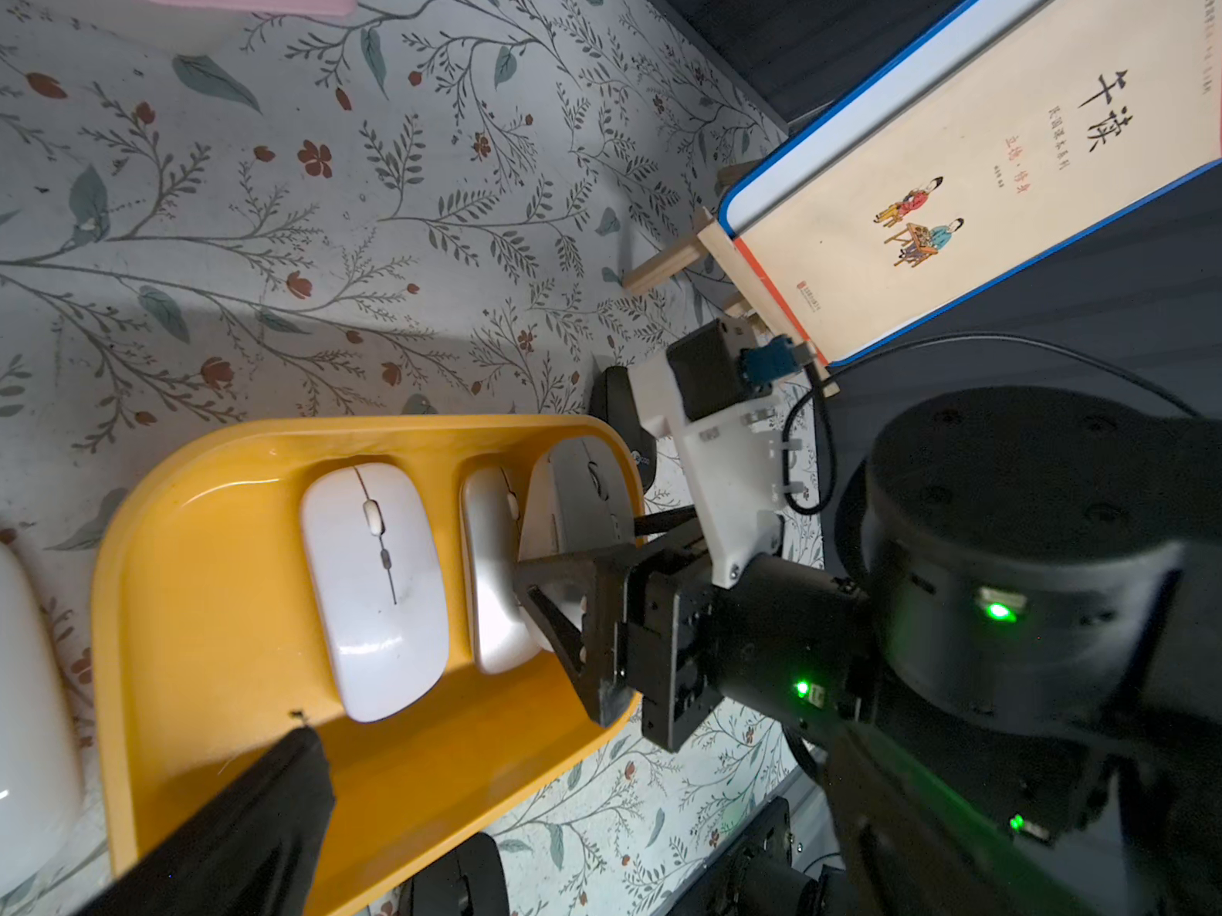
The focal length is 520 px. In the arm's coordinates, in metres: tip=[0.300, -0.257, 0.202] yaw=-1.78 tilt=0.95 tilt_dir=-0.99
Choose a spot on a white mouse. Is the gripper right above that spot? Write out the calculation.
White mouse: pixel (366, 524)
Where the gripper would land: (277, 631)
Offset right in the image: about 0.026 m
Offset up in the image: about 0.042 m
Image right, in the arm's axes = (cos(yaw), sin(yaw)) = (cos(-1.78), sin(-1.78)) = (-0.208, -0.978)
Image up, in the arm's axes = (-sin(yaw), cos(yaw)) = (0.978, -0.208)
Move = offset right * image right + offset up * image up = 0.026 * (-0.208, -0.978) + 0.042 * (0.978, -0.208) = (0.036, -0.034) m
Target = tip + move = (0.300, -0.257) + (0.036, -0.034) = (0.336, -0.291) m
Length of the move = sqrt(0.036^2 + (-0.034)^2) = 0.050 m
Lined up (within 0.02 m)? 0.050 >= 0.02, so no
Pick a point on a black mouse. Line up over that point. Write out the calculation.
Black mouse: pixel (458, 890)
Where the gripper would land: (277, 631)
Offset right in the image: about 0.088 m
Offset up in the image: about -0.126 m
Image right, in the arm's axes = (cos(yaw), sin(yaw)) = (cos(-1.78), sin(-1.78)) = (-0.208, -0.978)
Image up, in the arm's axes = (-sin(yaw), cos(yaw)) = (0.978, -0.208)
Move = offset right * image right + offset up * image up = 0.088 * (-0.208, -0.978) + (-0.126) * (0.978, -0.208) = (-0.142, -0.060) m
Target = tip + move = (0.300, -0.257) + (-0.142, -0.060) = (0.158, -0.317) m
Length of the move = sqrt((-0.142)^2 + (-0.060)^2) = 0.154 m
Already lined up (within 0.02 m)? 0.154 >= 0.02, so no
